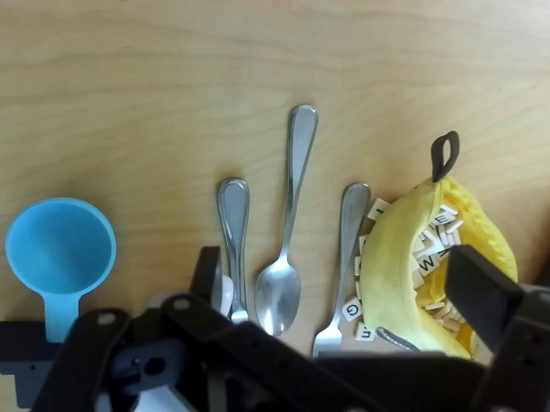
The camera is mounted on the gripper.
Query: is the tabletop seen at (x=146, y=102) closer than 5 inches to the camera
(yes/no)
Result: no
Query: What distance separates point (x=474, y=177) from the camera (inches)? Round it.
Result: roughly 15 inches
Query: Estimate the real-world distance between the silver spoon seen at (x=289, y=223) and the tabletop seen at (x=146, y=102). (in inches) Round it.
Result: roughly 6 inches
